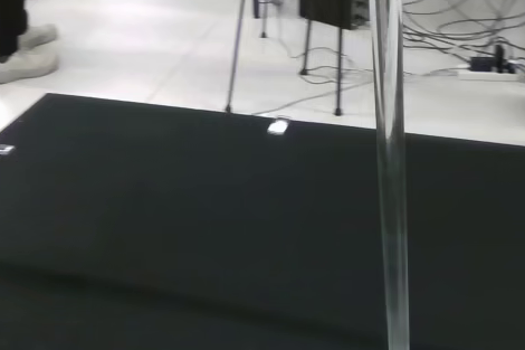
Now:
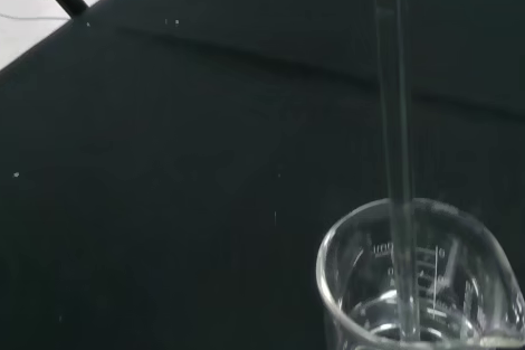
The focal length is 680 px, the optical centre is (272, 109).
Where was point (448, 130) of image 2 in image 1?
[182, 322]
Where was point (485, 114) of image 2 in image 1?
[210, 306]
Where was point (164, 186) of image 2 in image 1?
out of view
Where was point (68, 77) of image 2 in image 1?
out of view
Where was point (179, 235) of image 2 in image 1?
out of view
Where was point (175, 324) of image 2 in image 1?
out of view
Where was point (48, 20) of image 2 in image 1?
out of view
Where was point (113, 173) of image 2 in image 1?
out of view
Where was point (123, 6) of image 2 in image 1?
out of view
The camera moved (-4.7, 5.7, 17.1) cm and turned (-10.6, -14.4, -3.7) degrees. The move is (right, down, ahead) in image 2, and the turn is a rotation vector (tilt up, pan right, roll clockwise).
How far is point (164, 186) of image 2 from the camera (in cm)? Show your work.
In image 1: out of view, so can't triangulate
Depth by eye: about 43.1 cm
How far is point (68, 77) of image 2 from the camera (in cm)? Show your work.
In image 1: out of view, so can't triangulate
Depth by eye: about 53.7 cm
